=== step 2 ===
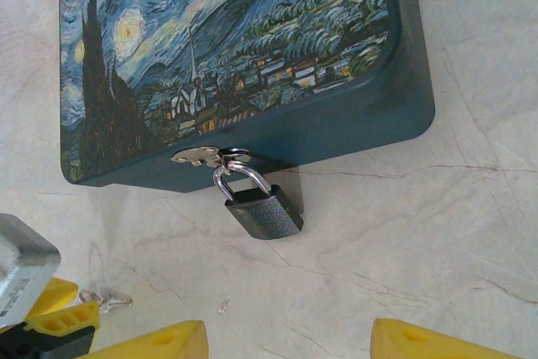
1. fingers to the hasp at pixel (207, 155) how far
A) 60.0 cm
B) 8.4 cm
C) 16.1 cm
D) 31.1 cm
B
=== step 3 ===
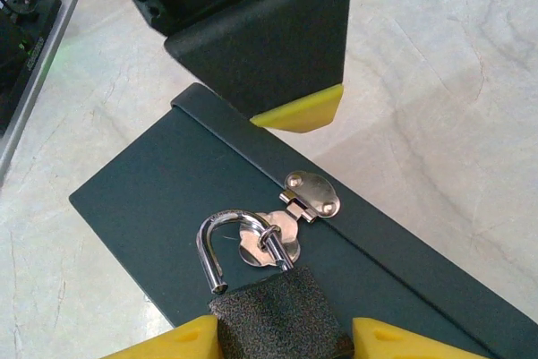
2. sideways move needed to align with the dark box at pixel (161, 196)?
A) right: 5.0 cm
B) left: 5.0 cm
B
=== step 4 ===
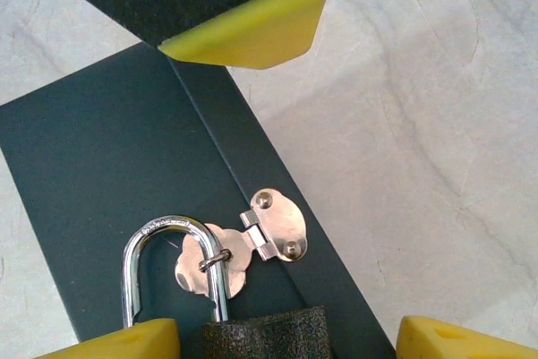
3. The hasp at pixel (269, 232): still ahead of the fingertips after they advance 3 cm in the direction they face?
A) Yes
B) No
B
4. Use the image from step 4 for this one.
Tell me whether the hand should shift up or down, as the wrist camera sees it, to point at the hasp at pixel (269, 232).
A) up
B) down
A
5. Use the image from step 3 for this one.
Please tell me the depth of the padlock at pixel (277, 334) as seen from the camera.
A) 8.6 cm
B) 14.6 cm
A
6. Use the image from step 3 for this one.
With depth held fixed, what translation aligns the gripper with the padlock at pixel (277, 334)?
left: 0.3 cm, then up: 0.6 cm
